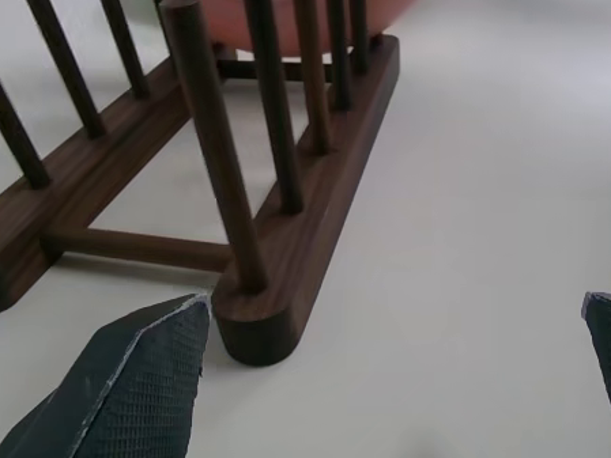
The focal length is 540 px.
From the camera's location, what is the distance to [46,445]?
0.059 m

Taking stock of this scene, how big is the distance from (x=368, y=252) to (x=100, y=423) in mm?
140

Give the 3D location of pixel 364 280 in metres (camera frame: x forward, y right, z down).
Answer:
(0.182, 0.020, 0.018)

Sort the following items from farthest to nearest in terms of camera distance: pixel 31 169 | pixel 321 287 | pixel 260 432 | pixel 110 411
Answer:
pixel 31 169, pixel 321 287, pixel 260 432, pixel 110 411

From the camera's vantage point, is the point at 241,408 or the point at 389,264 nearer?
the point at 241,408

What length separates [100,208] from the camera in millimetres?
231

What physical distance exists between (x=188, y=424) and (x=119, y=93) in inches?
10.76

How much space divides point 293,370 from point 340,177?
8.1cm

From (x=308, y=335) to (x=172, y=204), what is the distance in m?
0.096

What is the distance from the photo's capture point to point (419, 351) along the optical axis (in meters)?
0.156

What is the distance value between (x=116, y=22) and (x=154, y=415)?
22.7cm

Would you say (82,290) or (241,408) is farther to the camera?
(82,290)

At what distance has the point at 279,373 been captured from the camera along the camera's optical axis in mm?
156

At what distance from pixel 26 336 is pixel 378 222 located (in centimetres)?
12.8

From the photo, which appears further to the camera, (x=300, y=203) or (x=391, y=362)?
(x=300, y=203)

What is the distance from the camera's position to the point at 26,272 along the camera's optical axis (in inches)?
7.78

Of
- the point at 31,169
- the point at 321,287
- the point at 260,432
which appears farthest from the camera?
the point at 31,169

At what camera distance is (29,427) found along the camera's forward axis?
62 millimetres

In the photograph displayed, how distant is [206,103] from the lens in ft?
0.414

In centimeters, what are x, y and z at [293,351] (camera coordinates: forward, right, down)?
(16.1, -0.4, 3.7)

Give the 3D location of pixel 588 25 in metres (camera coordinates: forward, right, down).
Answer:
(0.347, 0.186, -0.135)

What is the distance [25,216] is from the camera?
20.7 cm

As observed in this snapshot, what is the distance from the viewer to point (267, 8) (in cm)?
14.9
